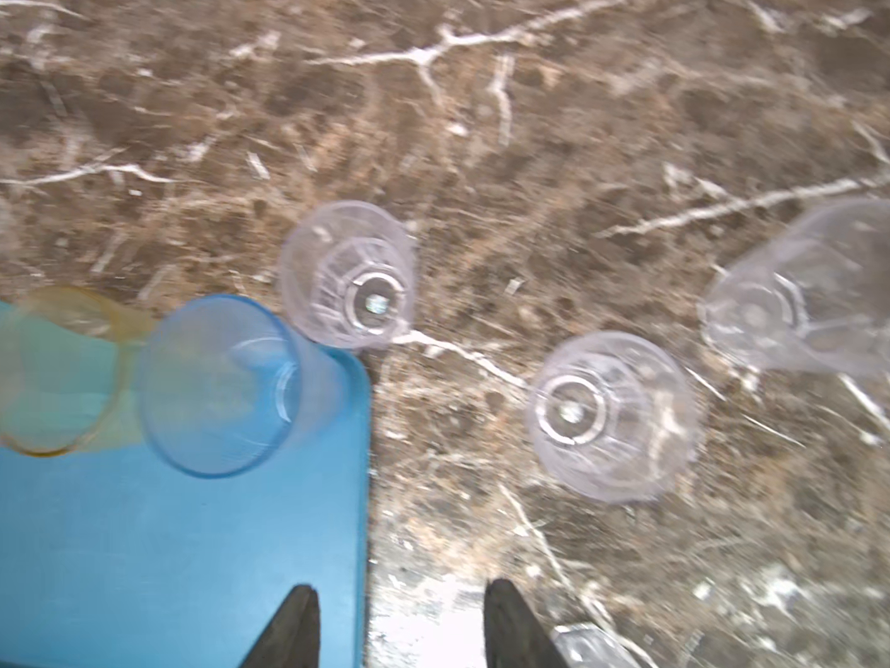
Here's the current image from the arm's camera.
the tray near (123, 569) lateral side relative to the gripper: left
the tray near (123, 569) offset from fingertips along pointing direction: 18.4 centimeters
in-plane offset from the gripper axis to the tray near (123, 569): 23.1 centimeters to the left, 21.6 centimeters down
